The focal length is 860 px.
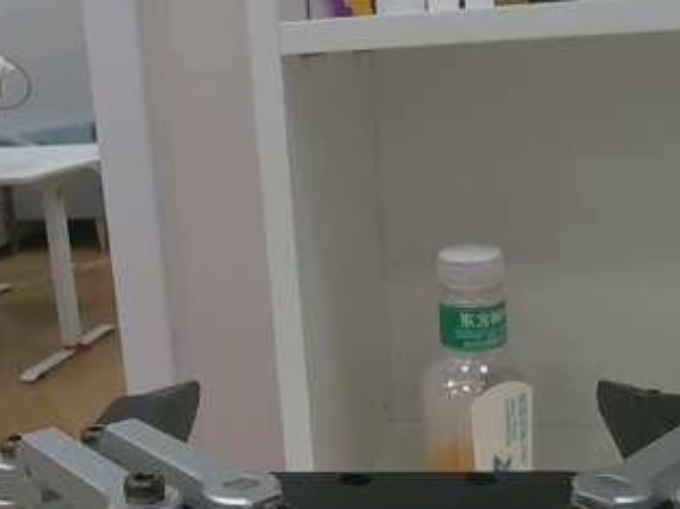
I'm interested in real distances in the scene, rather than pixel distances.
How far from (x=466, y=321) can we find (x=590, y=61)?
0.272 meters

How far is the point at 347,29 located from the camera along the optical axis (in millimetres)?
468

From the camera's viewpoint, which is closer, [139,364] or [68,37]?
[139,364]

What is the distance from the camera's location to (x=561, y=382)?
0.730 m

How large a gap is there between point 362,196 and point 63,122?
519.7cm

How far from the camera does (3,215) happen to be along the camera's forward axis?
16.826 feet

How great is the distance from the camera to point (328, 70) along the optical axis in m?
0.574

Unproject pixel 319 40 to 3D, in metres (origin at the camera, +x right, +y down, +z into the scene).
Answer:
(-0.012, -0.120, 0.471)

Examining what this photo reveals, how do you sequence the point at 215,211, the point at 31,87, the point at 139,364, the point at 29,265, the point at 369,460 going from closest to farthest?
1. the point at 369,460
2. the point at 215,211
3. the point at 139,364
4. the point at 29,265
5. the point at 31,87

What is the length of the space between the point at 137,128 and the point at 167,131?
27mm

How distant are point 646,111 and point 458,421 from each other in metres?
0.308

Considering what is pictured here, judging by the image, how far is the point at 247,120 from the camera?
0.750m

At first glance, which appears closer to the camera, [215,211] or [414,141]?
[414,141]

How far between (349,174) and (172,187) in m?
0.229

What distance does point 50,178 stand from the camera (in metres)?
3.106

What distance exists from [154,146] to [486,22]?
16.31 inches

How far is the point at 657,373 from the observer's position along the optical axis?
70.7 cm

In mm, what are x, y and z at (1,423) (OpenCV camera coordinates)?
(-1067, 530, 2724)

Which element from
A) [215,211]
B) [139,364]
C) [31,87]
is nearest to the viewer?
[215,211]

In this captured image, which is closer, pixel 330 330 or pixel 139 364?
pixel 330 330

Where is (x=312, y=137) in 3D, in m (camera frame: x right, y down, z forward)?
(-0.017, -0.075, 0.538)

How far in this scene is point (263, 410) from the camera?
82.0 cm

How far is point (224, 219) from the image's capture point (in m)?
0.780
